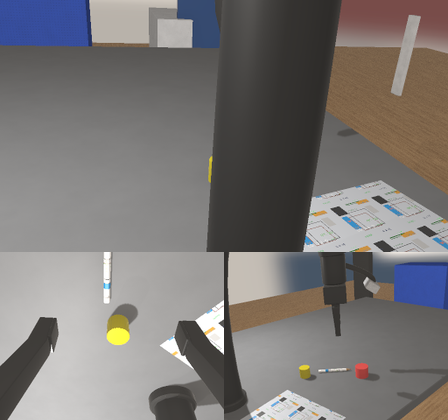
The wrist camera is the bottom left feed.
> How long would a straight line from the cap at (118,330) to the pencil at (107,266) be?
9.0 cm
> distance from camera to the cap at (118,330)?
29.9 cm
> Give me the depth of the pencil at (107,266).
25.8 cm
> In terms of depth, which comes first from the camera: the surface at (154,387) or the surface at (94,337)?
the surface at (94,337)
> Tell me how far into the scene the surface at (59,271) sits, measured from the camera.
27.1 cm
